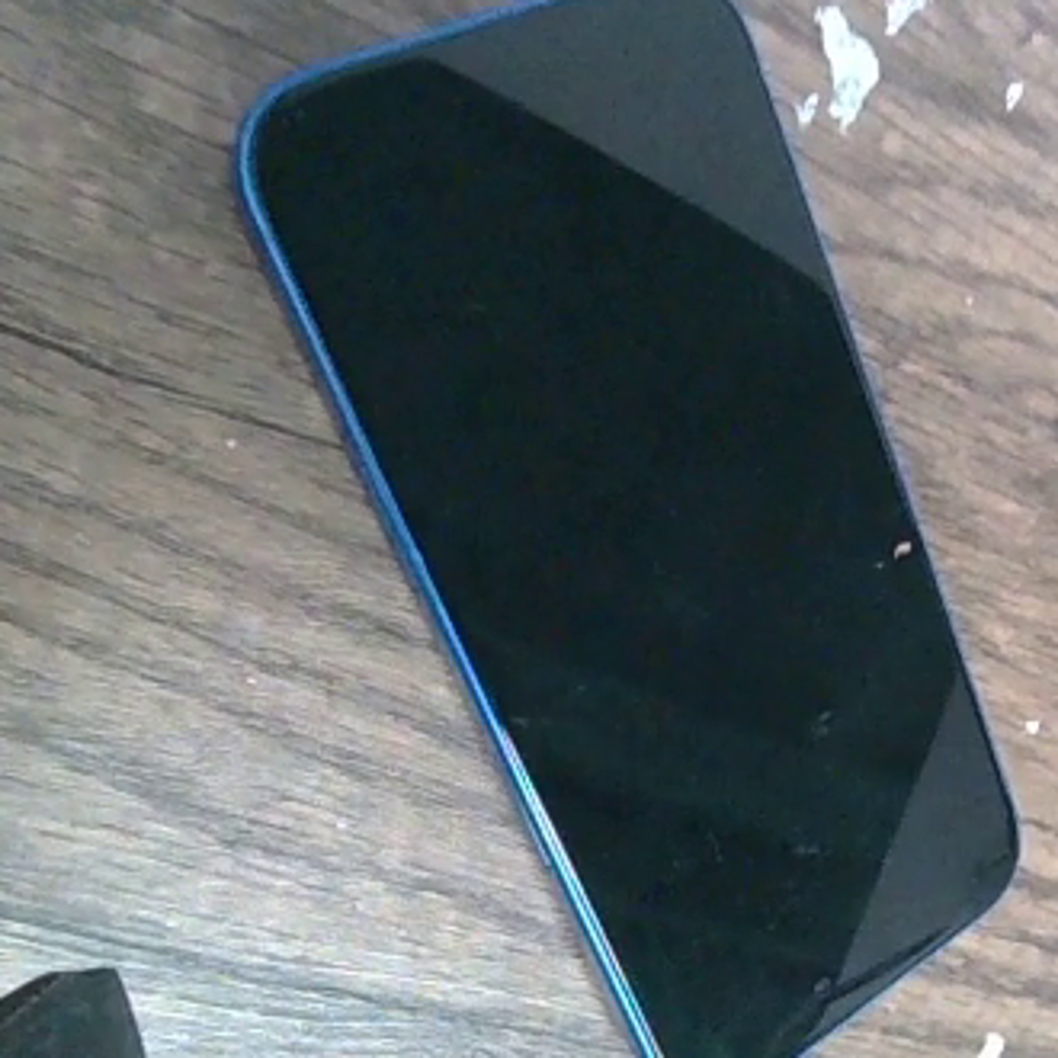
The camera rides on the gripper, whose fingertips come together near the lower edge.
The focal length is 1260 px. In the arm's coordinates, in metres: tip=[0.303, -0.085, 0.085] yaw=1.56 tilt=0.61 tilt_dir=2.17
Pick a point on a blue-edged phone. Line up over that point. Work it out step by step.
Blue-edged phone: pixel (617, 508)
Spot straight below the gripper: (403, 799)
Error right in the picture: about 0.027 m
Error up in the picture: about 0.036 m
Picture right, in the arm's axes = (cos(yaw), sin(yaw)) = (cos(1.56), sin(1.56)) = (0.011, 1.000)
Picture up, in the arm's axes = (-sin(yaw), cos(yaw)) = (-1.000, 0.011)
Move = error right * picture right + error up * picture up = 0.027 * (0.011, 1.000) + 0.036 * (-1.000, 0.011) = (-0.036, 0.027) m
Goal = tip + move = (0.303, -0.085) + (-0.036, 0.027) = (0.267, -0.058) m
Length of the move = sqrt((-0.036)^2 + 0.027^2) = 0.045 m
Lined up to begin with (within 0.02 m)? 0.045 >= 0.02, so no
